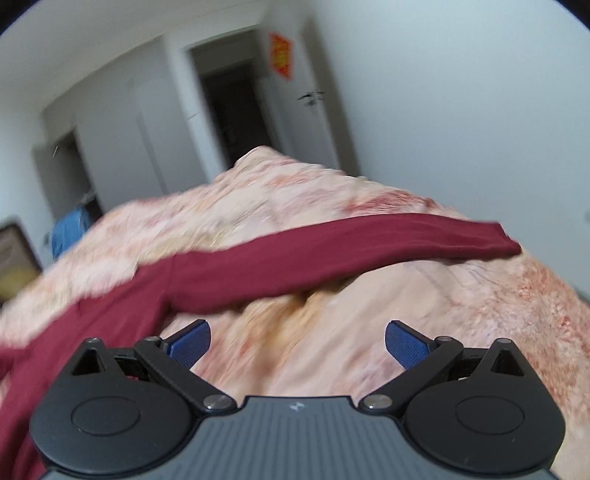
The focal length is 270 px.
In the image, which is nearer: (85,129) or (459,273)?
(459,273)

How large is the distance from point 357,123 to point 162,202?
167.9 cm

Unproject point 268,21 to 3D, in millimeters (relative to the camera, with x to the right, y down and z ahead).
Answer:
(-292, -2207, 1867)

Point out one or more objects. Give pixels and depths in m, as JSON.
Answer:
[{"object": "peach floral quilt", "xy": [368, 333], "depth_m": 0.189}]

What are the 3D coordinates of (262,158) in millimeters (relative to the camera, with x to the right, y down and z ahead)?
(-163, -427, 1158)

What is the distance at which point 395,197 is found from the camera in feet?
1.29

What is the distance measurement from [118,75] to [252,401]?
133.66 inches

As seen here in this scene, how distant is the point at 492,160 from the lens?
104.1cm

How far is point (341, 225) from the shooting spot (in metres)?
0.35

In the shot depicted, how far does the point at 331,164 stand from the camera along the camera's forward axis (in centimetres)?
221.9

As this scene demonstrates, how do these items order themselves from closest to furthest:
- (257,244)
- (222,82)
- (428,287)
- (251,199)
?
(428,287), (257,244), (251,199), (222,82)

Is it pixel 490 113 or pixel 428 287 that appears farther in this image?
pixel 490 113

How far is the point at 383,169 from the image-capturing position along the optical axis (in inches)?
81.59

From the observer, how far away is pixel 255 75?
3575 mm

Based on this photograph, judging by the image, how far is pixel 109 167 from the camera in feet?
7.73

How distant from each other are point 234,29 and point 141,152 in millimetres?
1665

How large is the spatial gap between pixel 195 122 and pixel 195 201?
194.8cm

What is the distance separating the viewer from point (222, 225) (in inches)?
22.08
